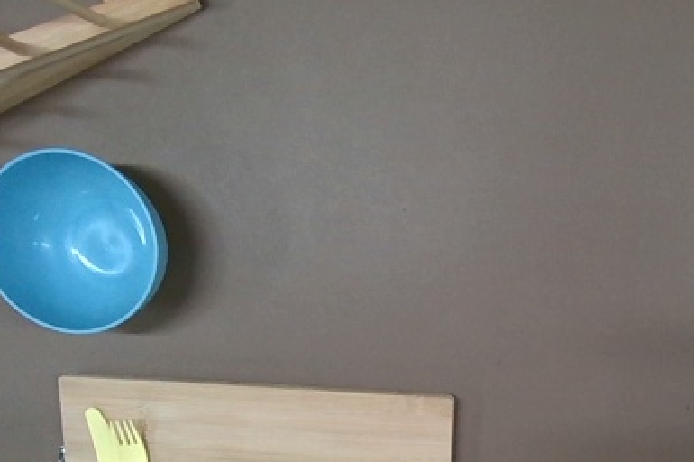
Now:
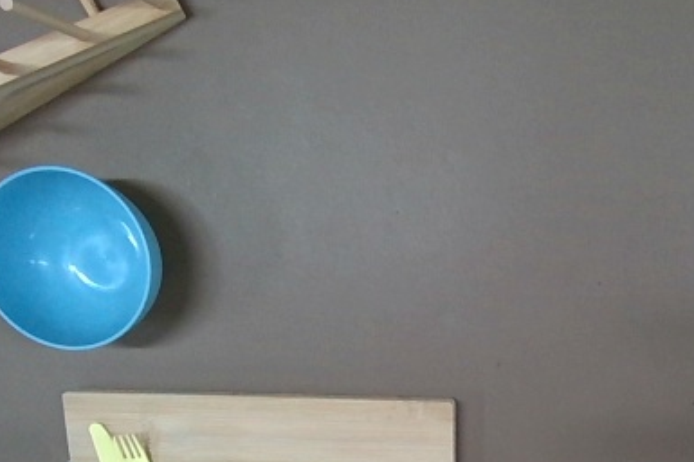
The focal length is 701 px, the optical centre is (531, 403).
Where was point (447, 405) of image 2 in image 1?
[447, 401]
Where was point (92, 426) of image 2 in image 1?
[89, 411]
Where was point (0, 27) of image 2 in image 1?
[17, 8]
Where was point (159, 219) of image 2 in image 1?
[166, 206]
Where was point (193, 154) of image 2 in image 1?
[203, 143]
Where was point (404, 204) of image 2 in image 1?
[412, 202]
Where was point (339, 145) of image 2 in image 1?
[350, 141]
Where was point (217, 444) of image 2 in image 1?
[214, 433]
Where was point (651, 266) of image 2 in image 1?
[651, 272]
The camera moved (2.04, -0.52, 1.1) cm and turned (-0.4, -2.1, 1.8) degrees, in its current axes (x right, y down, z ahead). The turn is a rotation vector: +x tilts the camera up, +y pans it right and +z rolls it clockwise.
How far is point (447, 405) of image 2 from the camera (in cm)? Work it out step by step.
In image 1: (447, 401)
Lens distortion: small
With the camera's turn undone = (447, 401) rotated by (0.4, 2.1, -1.8) degrees = (473, 398)
Shift in x = 473 - 447 = 26 px
Pixels from centre = 473 - 531 = -58 px
Depth = (focal length × move right - pixels from centre × move ahead) / shift = (701 × 2.04 - (-58) × 1.1) / 26 = (1430.04 - (-63.8)) / 26 = 1493.84 / 26 = 57.5 cm
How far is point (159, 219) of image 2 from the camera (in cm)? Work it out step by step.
In image 1: (166, 206)
Lens distortion: small
With the camera's turn undone = (166, 206) rotated by (0.4, 2.1, -1.8) degrees = (191, 215)
Shift in x = 191 - 159 = 32 px
Pixels from centre = 191 - 531 = -340 px
Depth = (focal length × move right - pixels from centre × move ahead) / shift = (701 × 2.04 - (-340) × 1.1) / 32 = (1430.04 - (-374)) / 32 = 1804.04 / 32 = 56.4 cm
